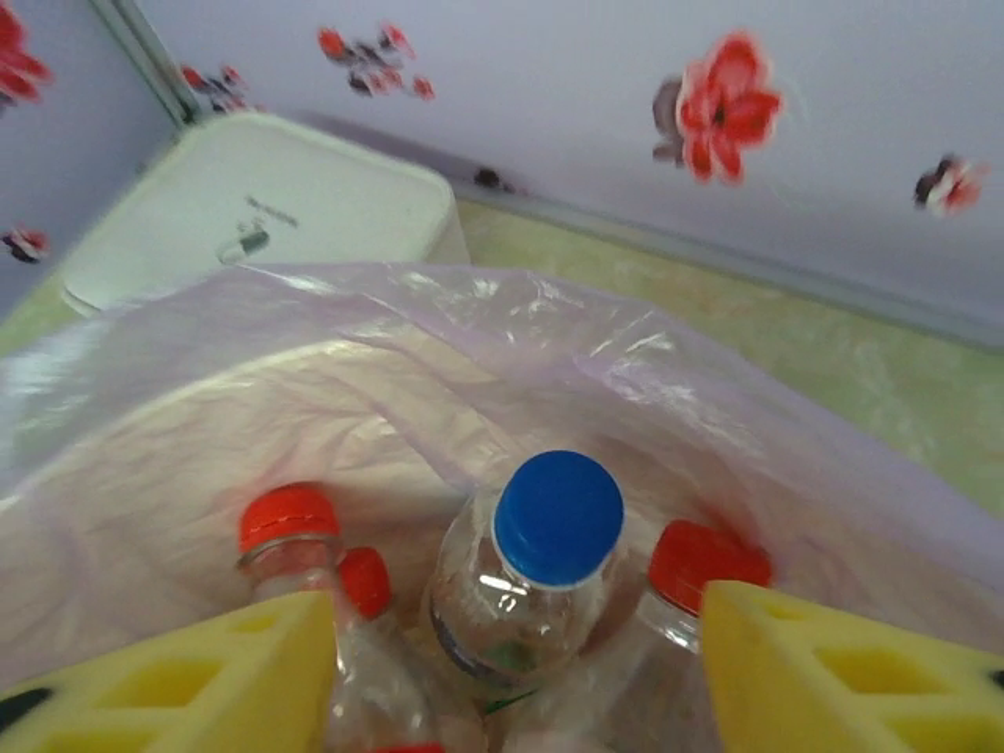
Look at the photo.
Give the 3D coordinates of the bottle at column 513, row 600 relative to the camera origin, in cm, with the axis convention x right, y up, z backward.
=> (0.2, -6.2, -16.9)
